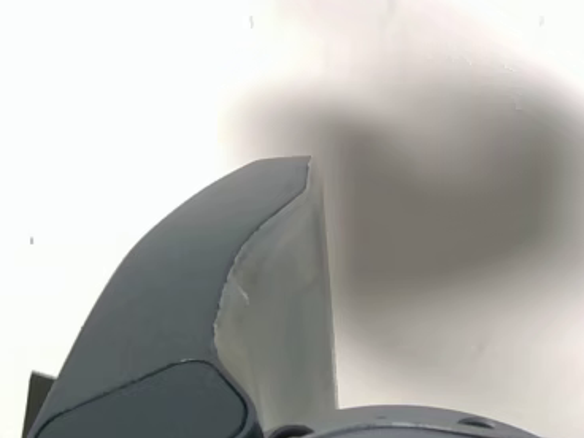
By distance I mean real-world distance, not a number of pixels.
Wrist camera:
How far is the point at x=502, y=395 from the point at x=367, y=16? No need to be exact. about 18 cm
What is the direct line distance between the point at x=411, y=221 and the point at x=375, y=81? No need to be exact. about 6 cm
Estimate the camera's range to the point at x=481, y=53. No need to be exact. about 20 cm
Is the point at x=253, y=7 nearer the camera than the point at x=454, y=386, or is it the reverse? the point at x=253, y=7
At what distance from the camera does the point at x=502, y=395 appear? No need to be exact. about 27 cm
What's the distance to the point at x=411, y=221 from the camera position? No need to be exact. about 23 cm
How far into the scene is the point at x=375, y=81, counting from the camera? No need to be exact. about 21 cm
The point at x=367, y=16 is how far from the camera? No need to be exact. about 20 cm
